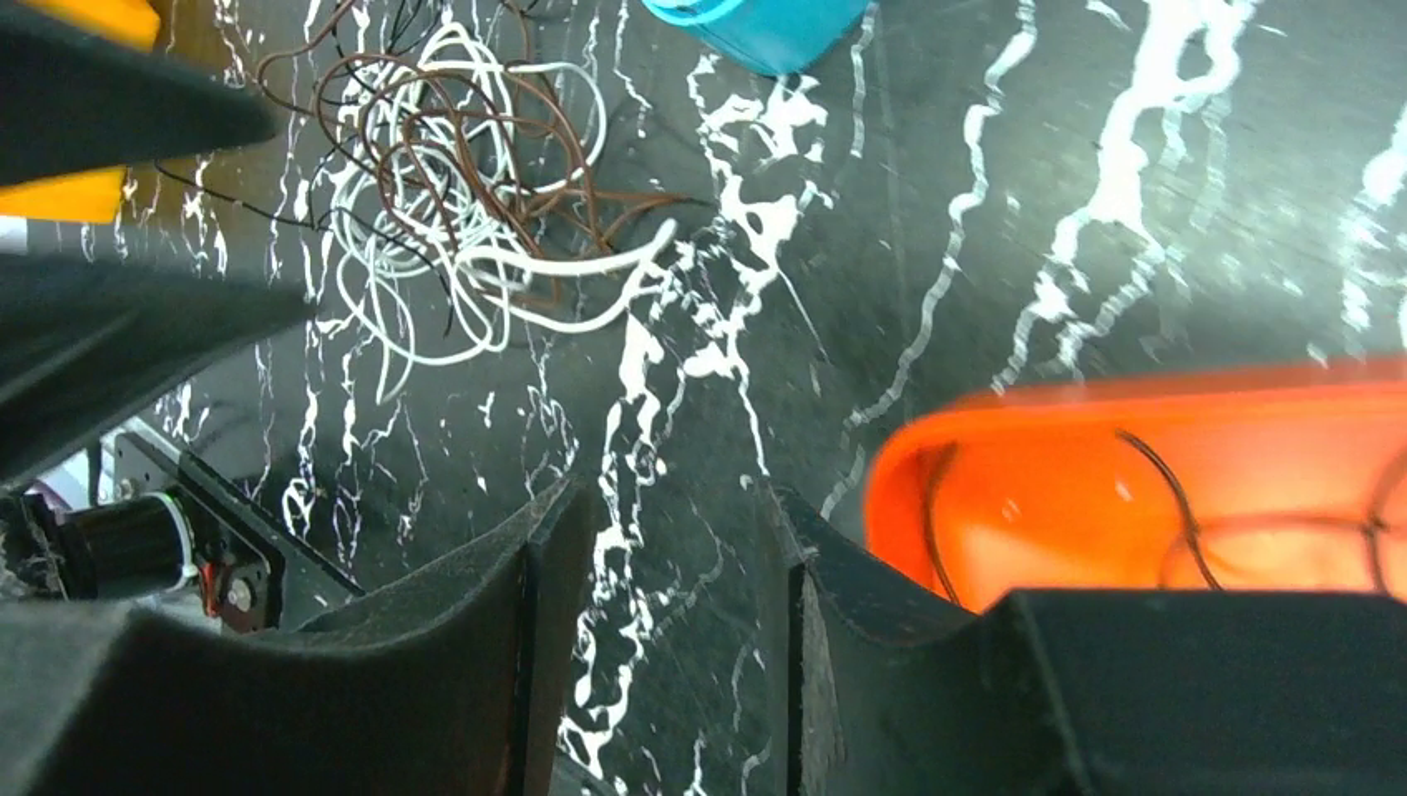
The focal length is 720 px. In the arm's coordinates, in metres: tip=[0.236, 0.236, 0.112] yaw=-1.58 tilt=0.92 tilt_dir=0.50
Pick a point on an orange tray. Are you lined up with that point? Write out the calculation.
Orange tray: at (1208, 480)
Spot straight below the gripper: (839, 433)
Error right in the picture ~ 0.099 m
Error up in the picture ~ -0.005 m
Picture right, in the arm's axes = (cos(yaw), sin(yaw)) = (cos(-1.58), sin(-1.58)) = (-0.009, -1.000)
Picture up, in the arm's axes = (-sin(yaw), cos(yaw)) = (1.000, -0.009)
Move = error right * picture right + error up * picture up = 0.099 * (-0.009, -1.000) + (-0.005) * (1.000, -0.009) = (-0.006, -0.099) m
Target = tip + move = (0.236, 0.236) + (-0.006, -0.099) = (0.230, 0.137) m
Distance to move = sqrt((-0.006)**2 + (-0.099)**2) = 0.099 m
Lined up (within 0.02 m)? 0.099 >= 0.02, so no
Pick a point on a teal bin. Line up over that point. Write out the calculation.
Teal bin: at (774, 33)
Spot straight below the gripper: (839, 433)
Error right in the picture ~ -0.008 m
Error up in the picture ~ 0.114 m
Picture right, in the arm's axes = (cos(yaw), sin(yaw)) = (cos(-1.58), sin(-1.58)) = (-0.009, -1.000)
Picture up, in the arm's axes = (-sin(yaw), cos(yaw)) = (1.000, -0.009)
Move = error right * picture right + error up * picture up = -0.008 * (-0.009, -1.000) + 0.114 * (1.000, -0.009) = (0.114, 0.007) m
Target = tip + move = (0.236, 0.236) + (0.114, 0.007) = (0.350, 0.243) m
Distance to move = sqrt(0.114**2 + 0.007**2) = 0.114 m
Lined up to begin with (within 0.02 m)? 0.114 >= 0.02, so no
